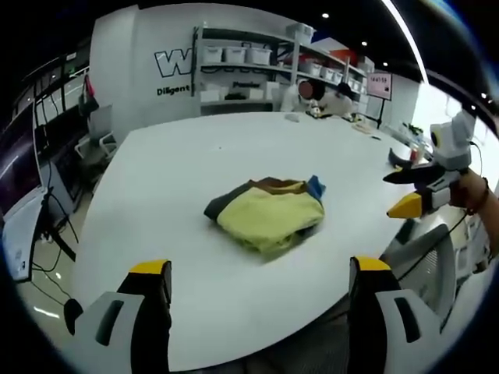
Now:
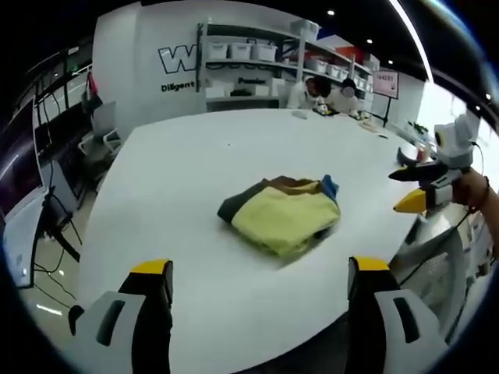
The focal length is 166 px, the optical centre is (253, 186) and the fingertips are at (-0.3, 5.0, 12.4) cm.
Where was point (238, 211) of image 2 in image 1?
[223, 210]
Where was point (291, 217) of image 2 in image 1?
[274, 216]
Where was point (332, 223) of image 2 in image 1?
[316, 221]
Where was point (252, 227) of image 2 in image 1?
[235, 224]
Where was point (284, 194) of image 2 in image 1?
[268, 194]
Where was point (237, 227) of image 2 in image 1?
[222, 224]
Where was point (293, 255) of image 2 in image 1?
[275, 252]
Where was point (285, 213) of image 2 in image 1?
[268, 212]
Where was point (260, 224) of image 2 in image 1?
[243, 222]
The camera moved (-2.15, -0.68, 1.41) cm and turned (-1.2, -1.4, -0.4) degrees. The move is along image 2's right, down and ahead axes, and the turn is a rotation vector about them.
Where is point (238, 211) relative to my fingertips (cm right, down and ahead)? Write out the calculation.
Same point in image 1: (223, 210)
Lens distortion: small
Without the rotation = (223, 210) rotated by (1.2, 1.4, 0.4) degrees = (227, 206)
Disparity in x = 227 − 238 = -11 px
Pixels from centre = 227 − 253 = -26 px
Depth = (focal length × move right − pixels from centre × move ahead) ÷ disparity = (166 × (-2.15) − (-26) × 1.41) ÷ (-11) = (-356.9 − (-36.66)) ÷ (-11) = -320.24 ÷ (-11) = 29.1 cm
Right of the camera = (x − centre x) × depth ÷ focal length = (238 − 253) × 29.1 ÷ 166 = -2.6 cm
Down from the camera = (y − centre y) × depth ÷ focal length = (211 − 186) × 29.1 ÷ 166 = 4.4 cm
Offset = (right, down, depth) − fingertips = (-2.6, 4.4, 29.1) − (-0.3, 5.0, 12.4) = (-2.3, -0.6, 16.7) cm
Would closing now pinch that exact spot? no
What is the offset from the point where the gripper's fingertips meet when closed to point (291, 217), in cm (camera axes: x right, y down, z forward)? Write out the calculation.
Same point in image 1: (274, 216)
Lens distortion: too large to triangulate
Depth ≈ 27.1 cm
Right of the camera ≈ 6.5 cm
Down from the camera ≈ 5.2 cm
Offset = (right, down, depth) − fingertips = (6.5, 5.2, 27.1) − (-0.3, 5.0, 12.4) = (6.8, 0.2, 14.7) cm
Would closing now pinch that exact spot? no
